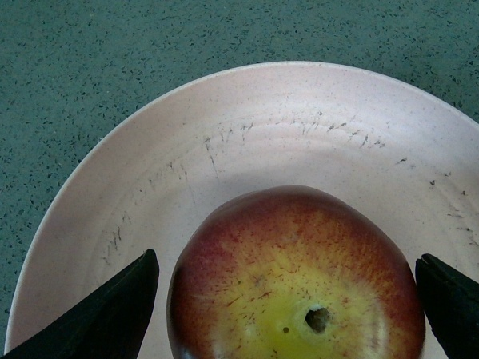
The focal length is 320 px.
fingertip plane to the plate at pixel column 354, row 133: 3.5 inches.
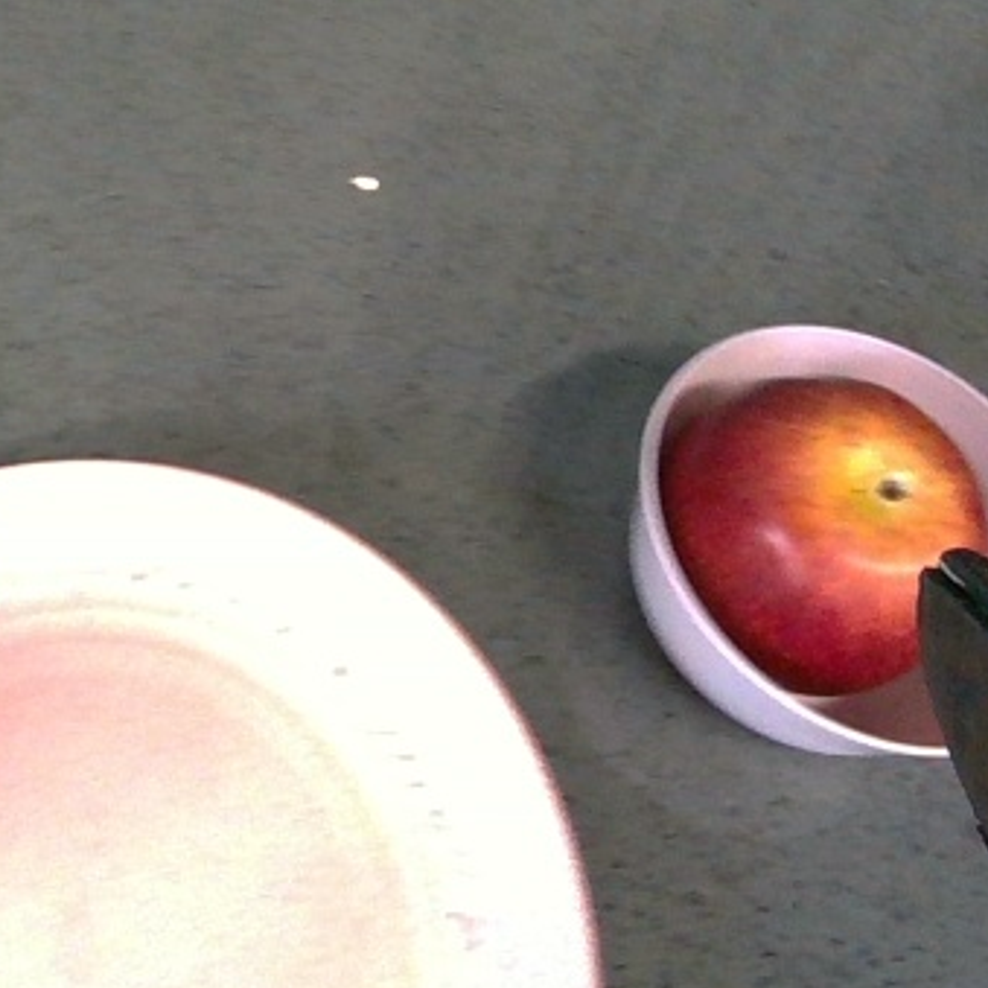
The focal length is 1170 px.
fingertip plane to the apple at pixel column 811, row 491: 5.9 inches.
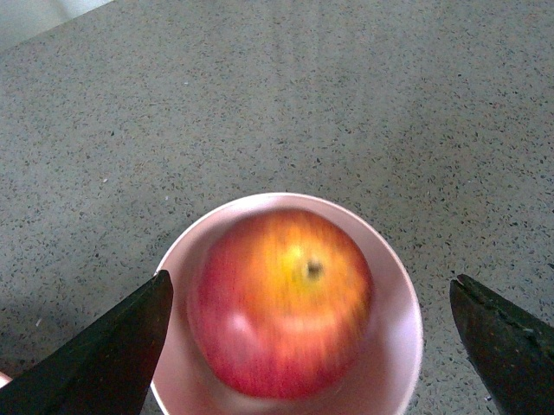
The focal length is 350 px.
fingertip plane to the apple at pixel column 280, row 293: 0.4 inches.
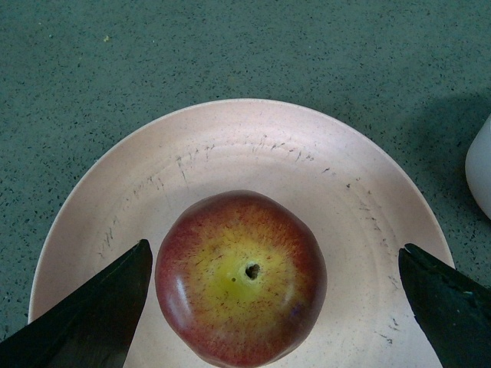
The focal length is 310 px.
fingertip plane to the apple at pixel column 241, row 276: 0.2 inches.
